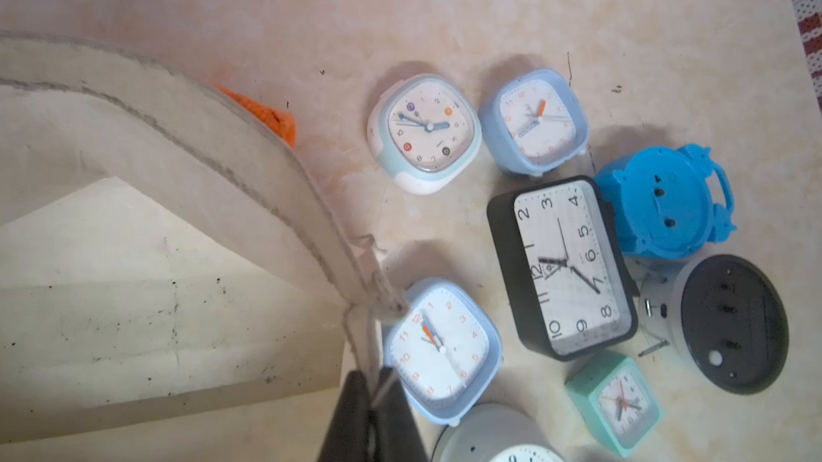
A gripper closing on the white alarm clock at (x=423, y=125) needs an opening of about 102 millimetres.
